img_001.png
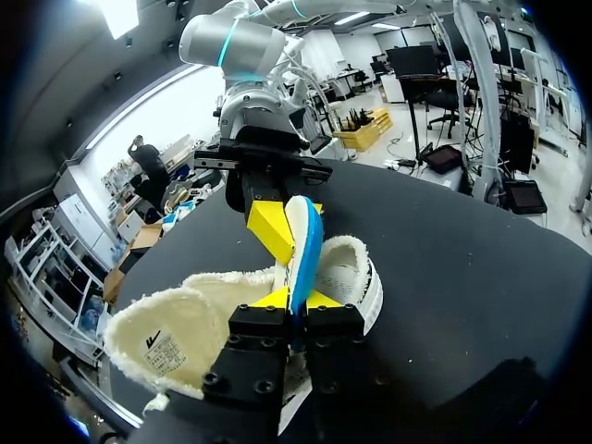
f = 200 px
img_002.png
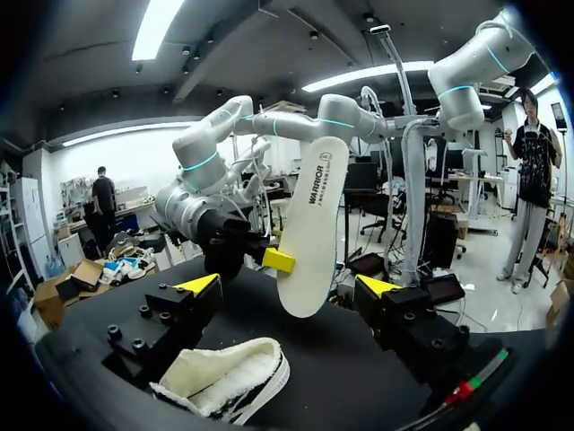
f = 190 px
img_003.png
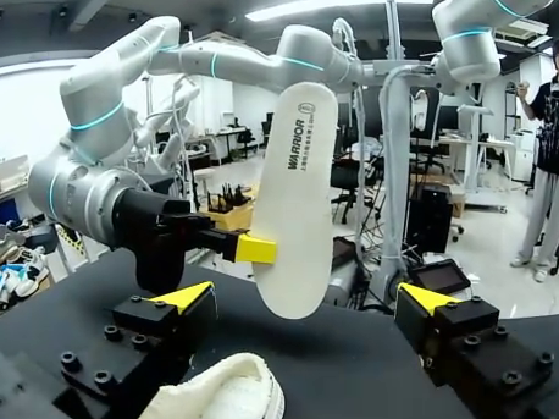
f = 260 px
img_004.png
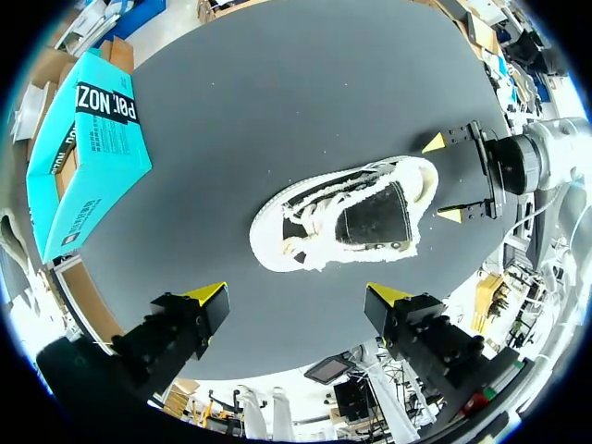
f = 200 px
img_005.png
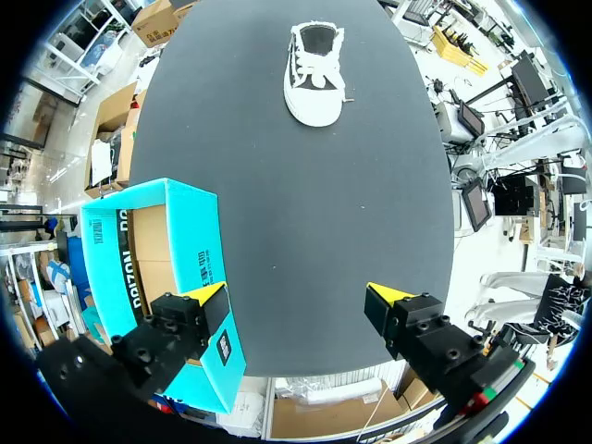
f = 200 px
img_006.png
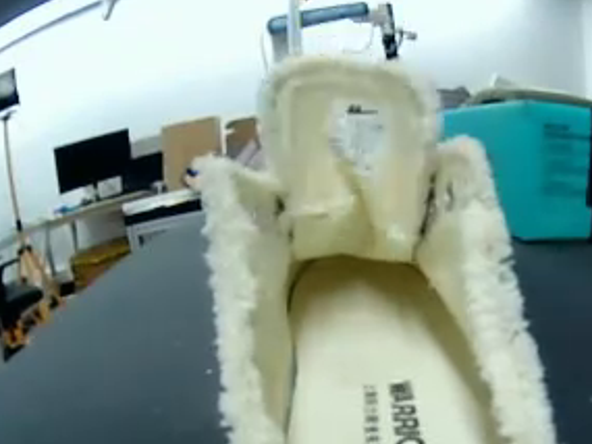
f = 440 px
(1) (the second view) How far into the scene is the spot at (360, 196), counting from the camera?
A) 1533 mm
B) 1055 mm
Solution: A) 1533 mm
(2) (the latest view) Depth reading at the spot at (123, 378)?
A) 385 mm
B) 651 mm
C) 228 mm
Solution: C) 228 mm
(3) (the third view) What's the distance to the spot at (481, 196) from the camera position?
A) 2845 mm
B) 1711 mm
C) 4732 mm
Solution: A) 2845 mm
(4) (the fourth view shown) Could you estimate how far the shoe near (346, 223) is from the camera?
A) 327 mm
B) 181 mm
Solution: B) 181 mm
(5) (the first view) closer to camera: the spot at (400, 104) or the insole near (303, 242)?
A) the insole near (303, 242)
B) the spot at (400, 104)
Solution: A) the insole near (303, 242)
